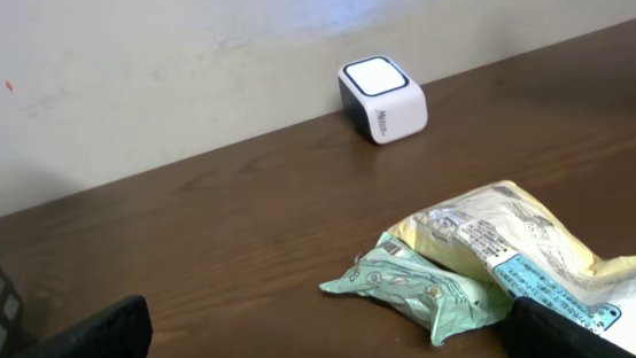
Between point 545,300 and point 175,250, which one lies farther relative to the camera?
point 175,250

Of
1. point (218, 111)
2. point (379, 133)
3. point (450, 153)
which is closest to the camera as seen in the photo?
point (450, 153)

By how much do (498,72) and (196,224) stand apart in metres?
0.562

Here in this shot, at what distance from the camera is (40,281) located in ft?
1.263

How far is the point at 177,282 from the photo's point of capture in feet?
1.142

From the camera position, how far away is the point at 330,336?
272mm

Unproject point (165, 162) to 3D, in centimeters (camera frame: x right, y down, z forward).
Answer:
(-23.2, -2.5, 57.3)

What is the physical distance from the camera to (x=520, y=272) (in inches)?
8.31

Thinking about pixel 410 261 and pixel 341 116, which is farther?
pixel 341 116

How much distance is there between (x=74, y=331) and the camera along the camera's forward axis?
7.6cm

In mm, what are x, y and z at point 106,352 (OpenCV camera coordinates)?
(-47, 39, 82)

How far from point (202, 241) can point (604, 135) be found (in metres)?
0.471

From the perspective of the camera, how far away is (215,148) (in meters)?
0.588

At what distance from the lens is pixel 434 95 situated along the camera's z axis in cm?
61.2

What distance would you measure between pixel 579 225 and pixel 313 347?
0.820 ft

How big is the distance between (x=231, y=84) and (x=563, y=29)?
0.634 meters

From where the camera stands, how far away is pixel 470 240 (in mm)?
245

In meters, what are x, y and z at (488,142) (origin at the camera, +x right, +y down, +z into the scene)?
(0.212, -0.045, 0.460)

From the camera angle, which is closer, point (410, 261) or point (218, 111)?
point (410, 261)

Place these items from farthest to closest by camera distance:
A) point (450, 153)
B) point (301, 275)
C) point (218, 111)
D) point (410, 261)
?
point (218, 111) → point (450, 153) → point (301, 275) → point (410, 261)

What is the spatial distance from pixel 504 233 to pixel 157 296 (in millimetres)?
293

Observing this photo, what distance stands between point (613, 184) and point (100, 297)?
503 mm

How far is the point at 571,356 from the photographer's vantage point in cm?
6.8
